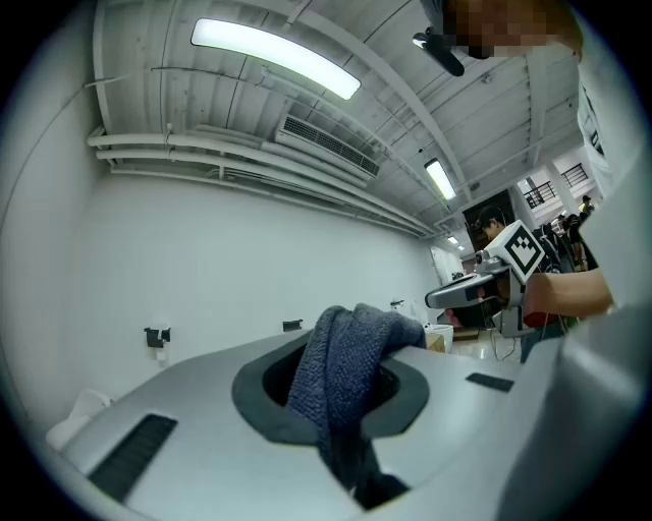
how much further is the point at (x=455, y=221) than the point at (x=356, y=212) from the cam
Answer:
Roughly 1.02 metres.
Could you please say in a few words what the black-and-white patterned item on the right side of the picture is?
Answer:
A white cube with a square marker
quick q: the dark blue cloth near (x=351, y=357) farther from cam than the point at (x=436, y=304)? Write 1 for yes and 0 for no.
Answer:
0
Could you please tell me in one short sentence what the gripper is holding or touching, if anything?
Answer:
The gripper is holding a dark blue, textured cloth.
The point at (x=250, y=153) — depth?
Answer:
Close to 1.16 metres.
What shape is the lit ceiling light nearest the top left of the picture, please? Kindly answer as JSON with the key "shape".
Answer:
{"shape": "elongated rectangle with rounded corners"}
